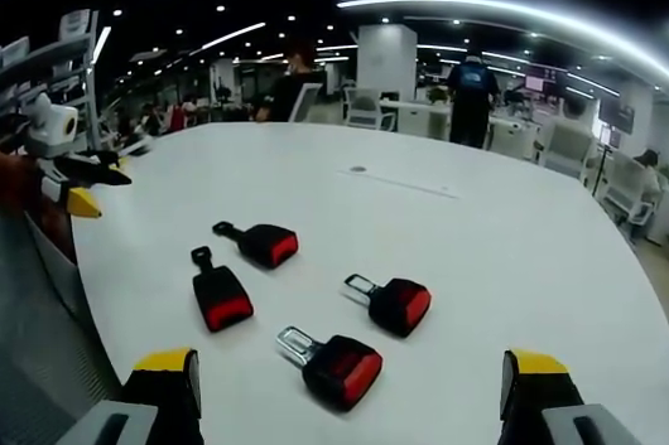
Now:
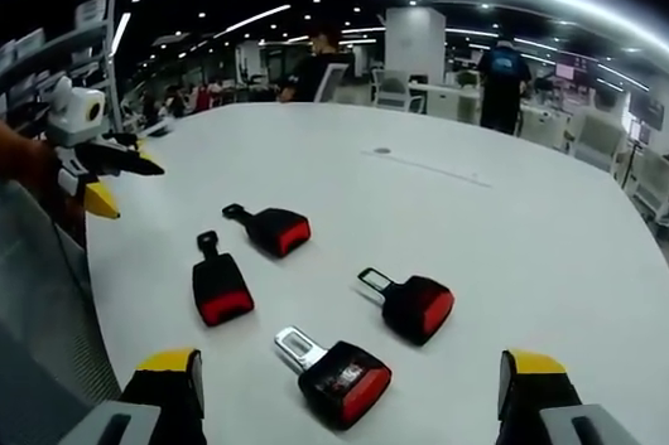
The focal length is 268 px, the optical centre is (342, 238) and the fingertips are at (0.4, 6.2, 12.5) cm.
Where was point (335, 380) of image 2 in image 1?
[336, 365]
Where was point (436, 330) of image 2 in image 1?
[417, 323]
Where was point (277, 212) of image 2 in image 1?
[266, 227]
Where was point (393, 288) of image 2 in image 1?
[376, 290]
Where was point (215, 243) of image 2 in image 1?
[209, 258]
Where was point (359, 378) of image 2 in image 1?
[356, 363]
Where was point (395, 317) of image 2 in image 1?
[380, 314]
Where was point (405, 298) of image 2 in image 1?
[388, 298]
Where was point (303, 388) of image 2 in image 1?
[305, 378]
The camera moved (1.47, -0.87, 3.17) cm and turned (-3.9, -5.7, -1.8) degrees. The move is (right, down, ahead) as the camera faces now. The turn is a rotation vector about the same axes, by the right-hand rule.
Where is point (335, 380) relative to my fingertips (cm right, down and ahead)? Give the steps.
Match in image 1: (336, 365)
Lens distortion: too large to triangulate
Estimated depth ≈ 14.9 cm
Right of the camera ≈ -0.4 cm
Down from the camera ≈ 8.8 cm
Offset = (right, down, depth) - fingertips = (-0.4, 8.8, 14.9) - (0.4, 6.2, 12.5) = (-0.8, 2.6, 2.4) cm
Between the fingers? no
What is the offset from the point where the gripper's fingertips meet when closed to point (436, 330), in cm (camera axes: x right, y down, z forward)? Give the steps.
Match in image 1: (417, 323)
Lens distortion: small
With the camera's turn undone = (417, 323) rotated by (3.9, 5.7, 1.8) degrees = (442, 308)
Disparity in y = 308 - 330 = -22 px
Pixels from centre = 308 - 238 = 70 px
Depth = (focal length * move down - pixels from centre * move ahead) / disparity = (268 * (-0.87) - 70 * 3.17) / (-22) = (-233.16 - 221.9) / (-22) = -455.06 / (-22) = 20.7 cm
Right of the camera ≈ 8.0 cm
Down from the camera ≈ 7.9 cm
Offset = (right, down, depth) - fingertips = (8.0, 7.9, 20.7) - (0.4, 6.2, 12.5) = (7.6, 1.7, 8.2) cm
Between the fingers? no
